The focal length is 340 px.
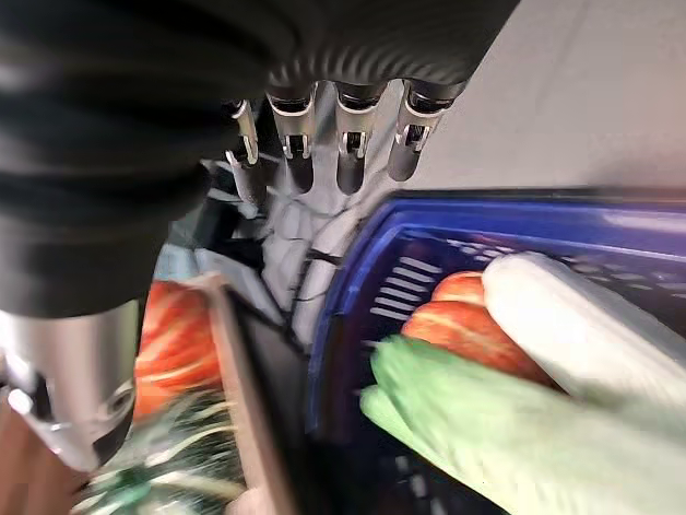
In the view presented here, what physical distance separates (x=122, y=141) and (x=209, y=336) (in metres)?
0.514

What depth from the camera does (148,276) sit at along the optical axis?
0.066 meters

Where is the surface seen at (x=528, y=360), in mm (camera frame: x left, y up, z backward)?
(-154, -86, -294)

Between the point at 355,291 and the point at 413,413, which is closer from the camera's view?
the point at 413,413

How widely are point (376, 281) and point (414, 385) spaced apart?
182 millimetres

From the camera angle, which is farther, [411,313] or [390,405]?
[411,313]

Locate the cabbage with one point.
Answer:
[484,430]

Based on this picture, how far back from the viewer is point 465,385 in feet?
0.839

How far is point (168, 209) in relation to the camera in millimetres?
60

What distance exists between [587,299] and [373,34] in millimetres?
274

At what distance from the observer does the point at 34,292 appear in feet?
0.163

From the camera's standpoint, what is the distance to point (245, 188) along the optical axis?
0.160 m

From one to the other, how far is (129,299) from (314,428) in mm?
402

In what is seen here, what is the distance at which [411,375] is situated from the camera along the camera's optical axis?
281 mm

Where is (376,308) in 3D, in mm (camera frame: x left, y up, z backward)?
(-44, -68, -456)

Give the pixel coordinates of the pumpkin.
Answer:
(464, 322)

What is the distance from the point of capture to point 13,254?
0.152ft

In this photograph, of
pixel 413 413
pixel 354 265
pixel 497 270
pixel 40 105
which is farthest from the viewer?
pixel 354 265

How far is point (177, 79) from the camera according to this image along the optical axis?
0.170 feet
